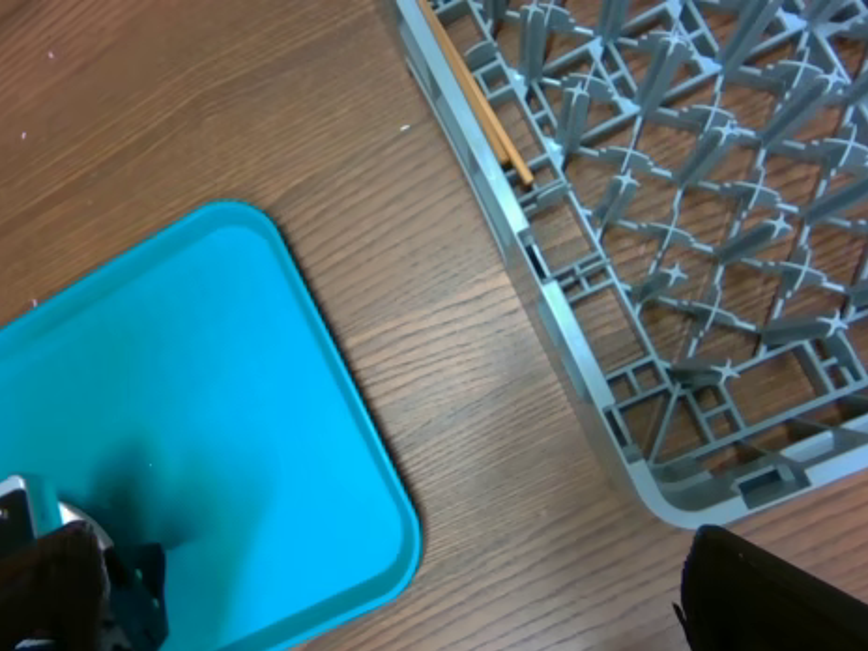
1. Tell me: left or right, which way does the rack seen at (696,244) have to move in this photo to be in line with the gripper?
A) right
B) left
B
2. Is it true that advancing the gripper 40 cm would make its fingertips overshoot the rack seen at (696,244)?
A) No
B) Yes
B
